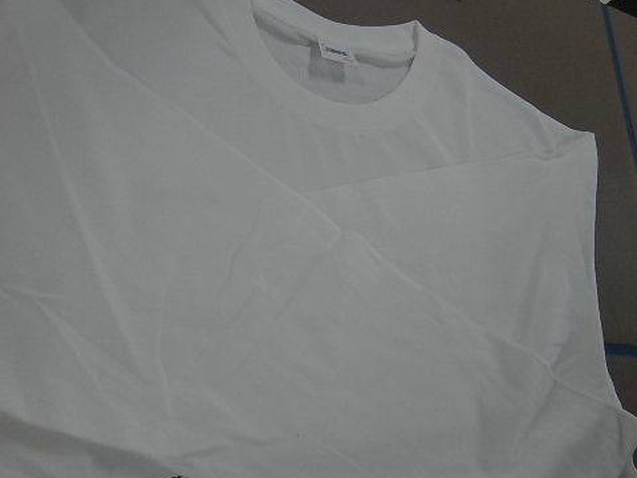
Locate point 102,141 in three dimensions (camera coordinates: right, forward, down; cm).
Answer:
(-13.0, 37.6, -5.9)

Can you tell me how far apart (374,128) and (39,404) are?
302 mm

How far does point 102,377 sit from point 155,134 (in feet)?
0.507

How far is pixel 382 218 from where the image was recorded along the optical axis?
45.0 cm

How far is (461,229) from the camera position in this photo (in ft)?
1.576

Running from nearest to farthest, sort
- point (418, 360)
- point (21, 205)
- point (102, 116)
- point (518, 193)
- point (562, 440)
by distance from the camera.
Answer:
point (21, 205) → point (102, 116) → point (418, 360) → point (562, 440) → point (518, 193)

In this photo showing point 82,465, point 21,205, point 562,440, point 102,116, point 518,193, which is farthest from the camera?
point 518,193

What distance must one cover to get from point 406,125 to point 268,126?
122 millimetres

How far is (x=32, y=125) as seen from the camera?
0.360 meters

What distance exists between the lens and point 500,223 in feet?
1.646

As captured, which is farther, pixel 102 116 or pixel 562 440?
pixel 562 440

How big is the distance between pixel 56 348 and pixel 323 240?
179mm

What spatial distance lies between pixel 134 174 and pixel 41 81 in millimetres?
76

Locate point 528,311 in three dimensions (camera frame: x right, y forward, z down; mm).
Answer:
(164, 477, 56)

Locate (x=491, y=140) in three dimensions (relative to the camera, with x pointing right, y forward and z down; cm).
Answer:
(15.0, 53.5, -8.6)

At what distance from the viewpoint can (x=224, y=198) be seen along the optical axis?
0.399 metres

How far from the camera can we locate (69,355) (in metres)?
0.323

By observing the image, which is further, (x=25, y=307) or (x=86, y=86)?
(x=86, y=86)

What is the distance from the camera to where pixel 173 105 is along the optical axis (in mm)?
406

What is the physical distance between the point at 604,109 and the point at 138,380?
0.536 m

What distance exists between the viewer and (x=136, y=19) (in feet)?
1.367

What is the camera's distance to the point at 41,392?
1.020 feet

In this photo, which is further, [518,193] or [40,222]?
[518,193]
